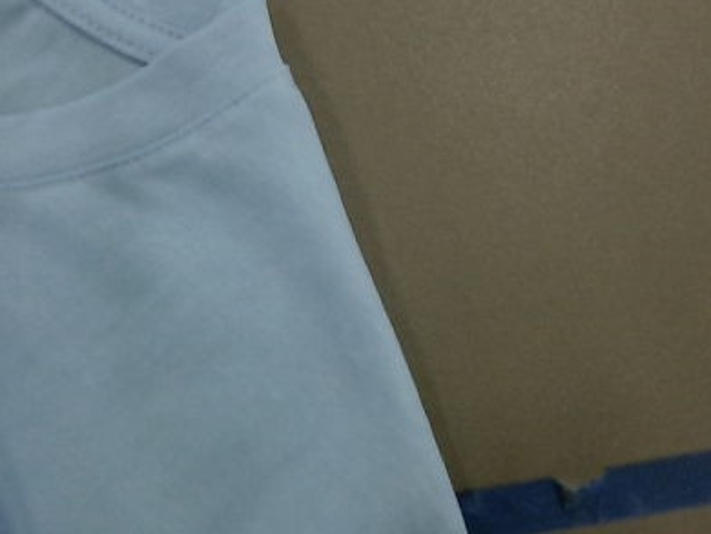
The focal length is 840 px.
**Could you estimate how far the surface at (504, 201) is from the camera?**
179 millimetres.

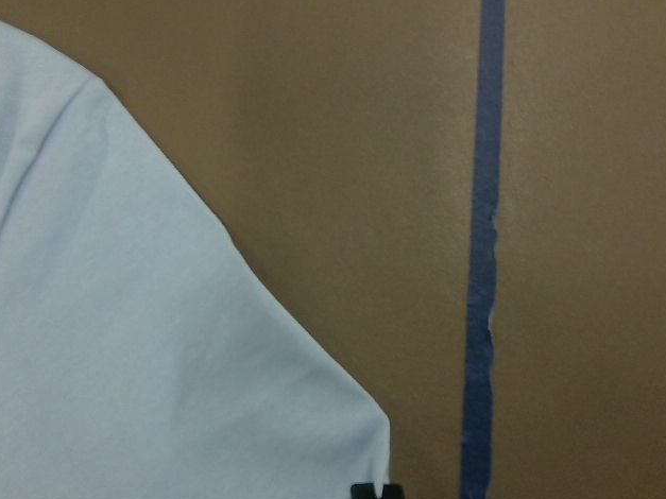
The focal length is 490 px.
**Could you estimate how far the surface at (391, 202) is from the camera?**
197 millimetres.

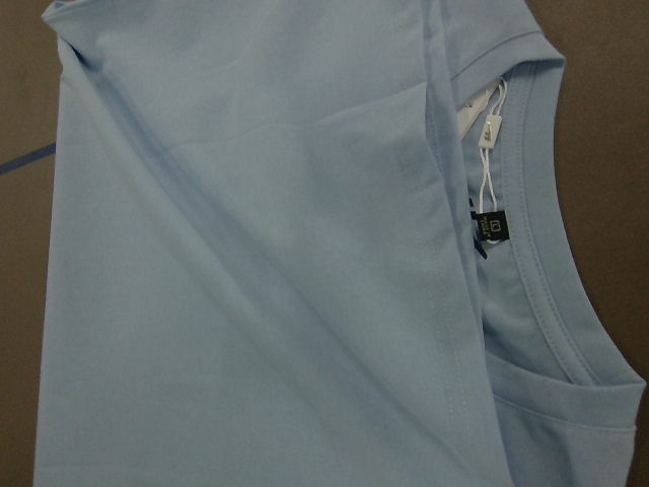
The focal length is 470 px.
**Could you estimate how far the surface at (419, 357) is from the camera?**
241 millimetres.

